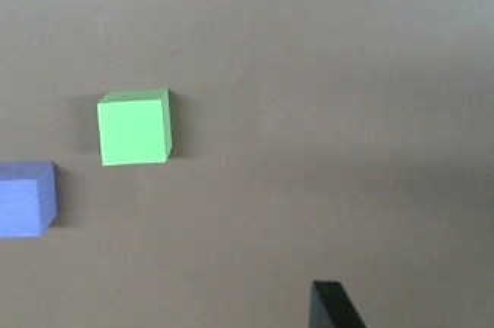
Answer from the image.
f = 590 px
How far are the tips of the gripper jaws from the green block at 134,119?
384 mm

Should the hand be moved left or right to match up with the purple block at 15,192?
Left

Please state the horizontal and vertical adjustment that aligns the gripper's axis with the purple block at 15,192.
144 mm to the left; 73 mm down

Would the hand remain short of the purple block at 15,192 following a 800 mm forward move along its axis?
No

